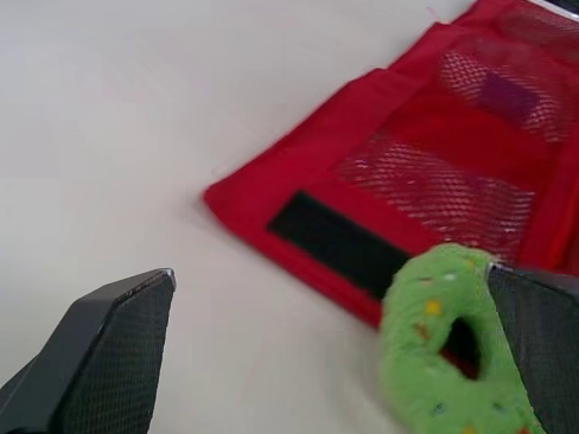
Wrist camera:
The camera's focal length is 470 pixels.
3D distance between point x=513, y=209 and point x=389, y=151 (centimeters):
7
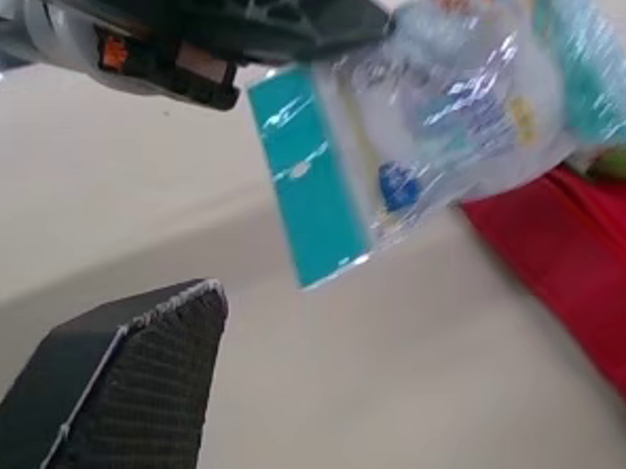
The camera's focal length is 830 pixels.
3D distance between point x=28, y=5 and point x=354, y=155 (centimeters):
14
